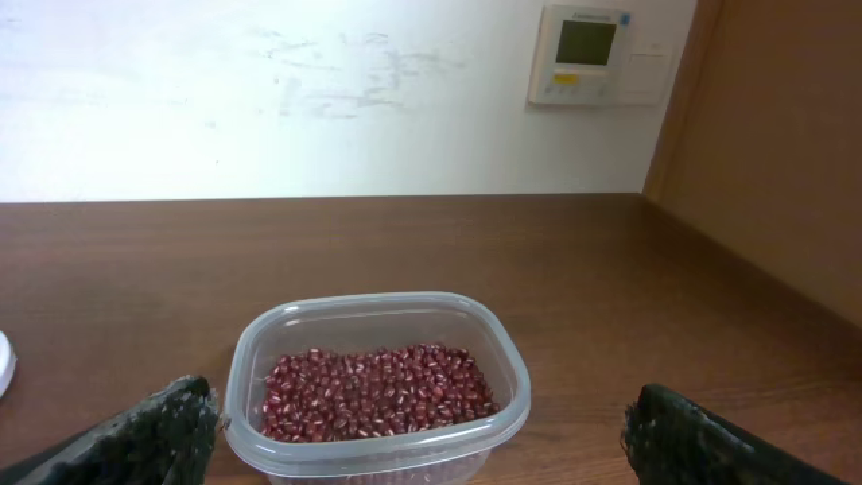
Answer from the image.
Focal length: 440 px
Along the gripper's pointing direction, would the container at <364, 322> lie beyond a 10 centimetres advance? yes
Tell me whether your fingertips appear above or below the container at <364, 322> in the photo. below
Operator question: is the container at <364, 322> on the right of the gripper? no
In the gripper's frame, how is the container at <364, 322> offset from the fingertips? left: 4.3 centimetres; down: 10.1 centimetres; forward: 17.3 centimetres
